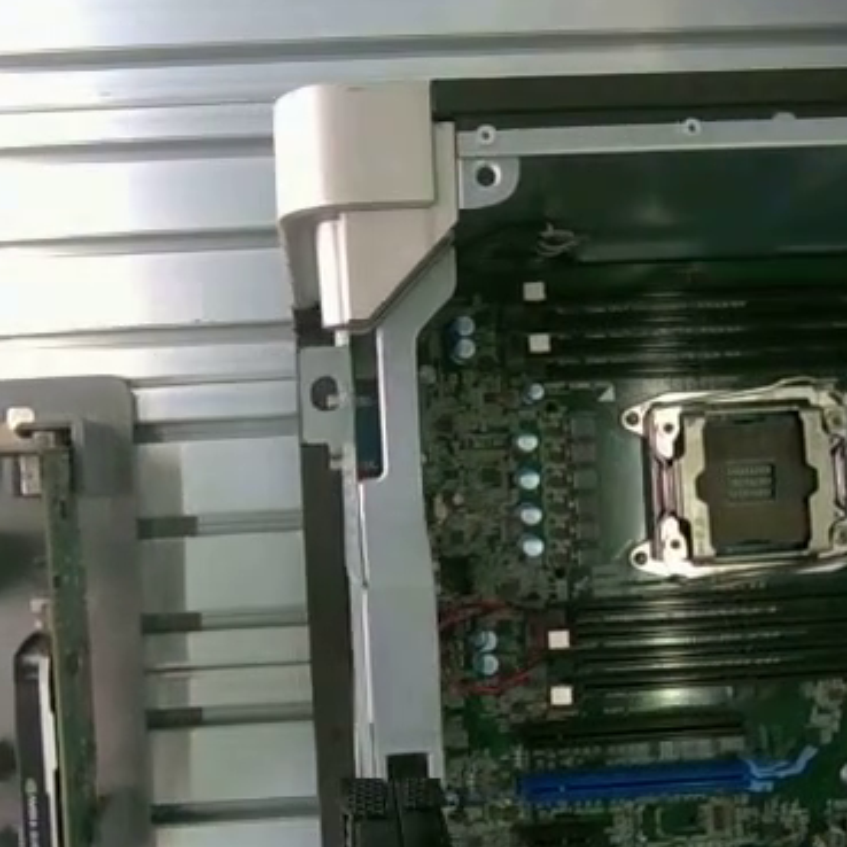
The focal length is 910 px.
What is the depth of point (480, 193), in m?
0.217
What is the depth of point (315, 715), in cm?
36.4
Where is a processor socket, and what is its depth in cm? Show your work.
Position in the image: (749, 464)
Edges: (744, 391), (754, 572)
Size in pixels = sqrt((754 - 744)^2 + (572 - 391)^2) = 181 px
Real size ≈ 7.3 cm
Distance from the camera = focal length * real size / size in pixels = 910 * 7.3 / 181 = 36.7 cm
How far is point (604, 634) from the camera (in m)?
0.360
